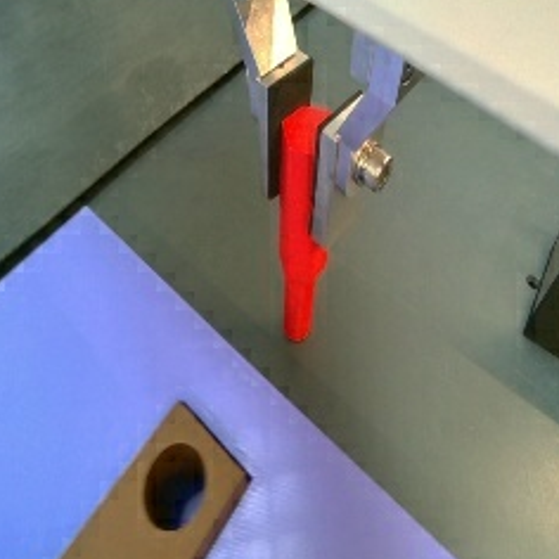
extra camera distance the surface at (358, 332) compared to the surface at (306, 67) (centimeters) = 6.9
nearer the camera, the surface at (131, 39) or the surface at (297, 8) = surface at (131, 39)
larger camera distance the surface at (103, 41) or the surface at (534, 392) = surface at (103, 41)
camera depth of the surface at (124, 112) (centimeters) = 28.0
